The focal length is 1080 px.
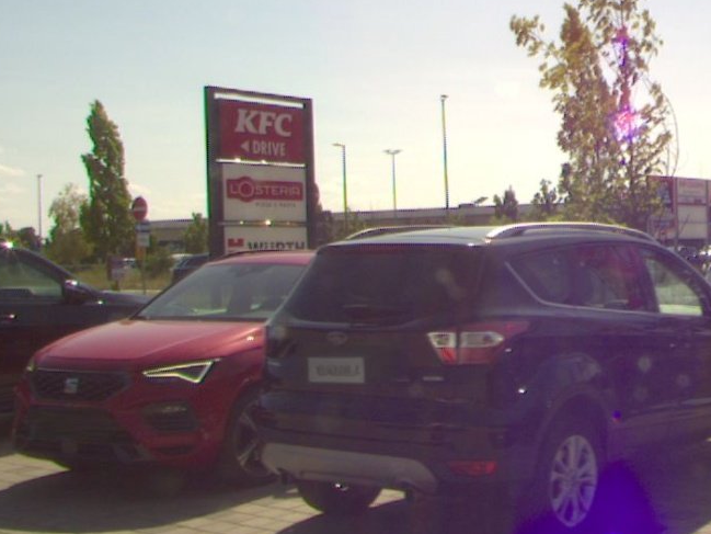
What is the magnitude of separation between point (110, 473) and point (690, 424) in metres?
4.30

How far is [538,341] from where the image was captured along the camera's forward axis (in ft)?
18.1

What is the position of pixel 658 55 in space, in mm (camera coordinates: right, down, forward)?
(4096, -2793, 14197)

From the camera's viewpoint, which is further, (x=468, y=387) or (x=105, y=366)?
(x=105, y=366)

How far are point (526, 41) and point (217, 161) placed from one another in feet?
27.7

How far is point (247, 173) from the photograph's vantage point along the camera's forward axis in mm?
21806

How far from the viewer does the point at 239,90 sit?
2163cm

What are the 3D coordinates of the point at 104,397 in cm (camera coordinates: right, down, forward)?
(-155, 81, 751)

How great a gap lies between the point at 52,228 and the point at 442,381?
7541cm

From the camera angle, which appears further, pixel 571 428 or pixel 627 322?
pixel 627 322

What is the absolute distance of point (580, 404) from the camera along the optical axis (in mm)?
5960

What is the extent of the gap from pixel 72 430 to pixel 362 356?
2.75 m

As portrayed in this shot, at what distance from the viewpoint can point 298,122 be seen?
2259 centimetres

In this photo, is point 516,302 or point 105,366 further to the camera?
point 105,366

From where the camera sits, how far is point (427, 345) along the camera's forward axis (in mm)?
5292

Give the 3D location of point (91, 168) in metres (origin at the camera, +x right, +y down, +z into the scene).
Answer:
(-8.76, -3.26, 40.21)

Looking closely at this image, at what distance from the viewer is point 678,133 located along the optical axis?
44.6 ft

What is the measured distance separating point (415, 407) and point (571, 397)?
0.84m

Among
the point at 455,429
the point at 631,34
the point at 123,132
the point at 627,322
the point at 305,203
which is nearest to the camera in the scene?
the point at 455,429

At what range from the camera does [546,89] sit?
1470cm

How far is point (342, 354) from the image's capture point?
5.74 m

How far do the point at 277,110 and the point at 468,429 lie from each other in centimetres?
1752

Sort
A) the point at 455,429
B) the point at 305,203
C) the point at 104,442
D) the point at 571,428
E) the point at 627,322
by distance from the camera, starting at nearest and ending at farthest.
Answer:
the point at 455,429 → the point at 571,428 → the point at 627,322 → the point at 104,442 → the point at 305,203
